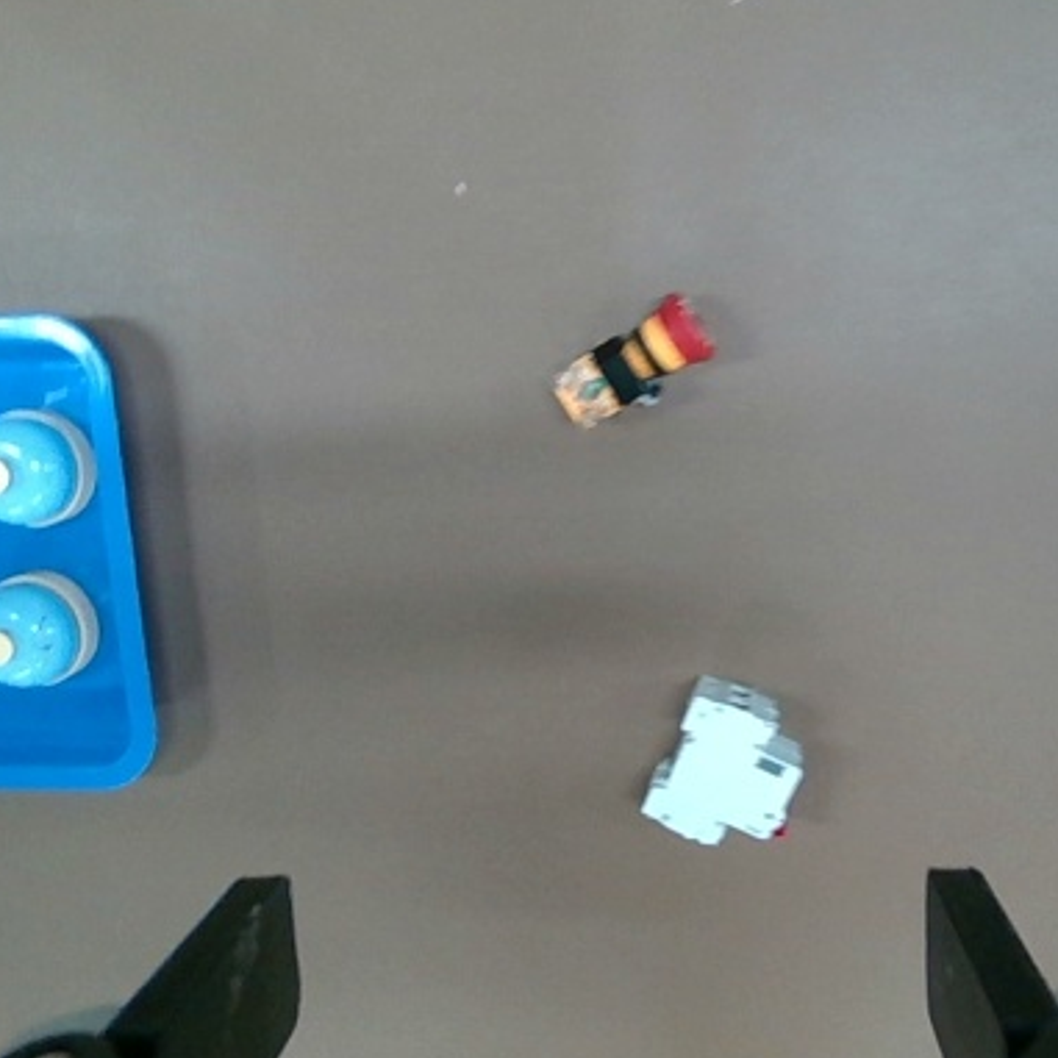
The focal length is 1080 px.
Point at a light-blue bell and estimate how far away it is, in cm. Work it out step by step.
Pixel: (29, 462)
Edges: (27, 412), (27, 526)
Apparent size = 526 - 412 = 114 px
Physical size ≈ 6.1 cm
Depth = focal length × physical size / apparent size = 1080 × 6.1 / 114 = 57.8 cm
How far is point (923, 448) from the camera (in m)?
0.55
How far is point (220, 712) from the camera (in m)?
0.62
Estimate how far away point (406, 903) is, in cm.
62.9
